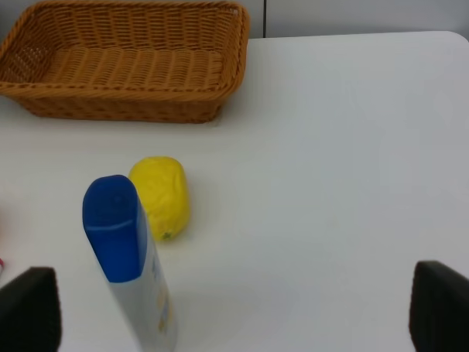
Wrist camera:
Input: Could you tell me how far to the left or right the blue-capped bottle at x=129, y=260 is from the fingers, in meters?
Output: 0.055 m left
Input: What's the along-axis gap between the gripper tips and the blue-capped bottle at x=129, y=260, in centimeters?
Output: 12.5 cm
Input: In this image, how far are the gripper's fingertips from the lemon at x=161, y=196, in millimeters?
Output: 299 mm
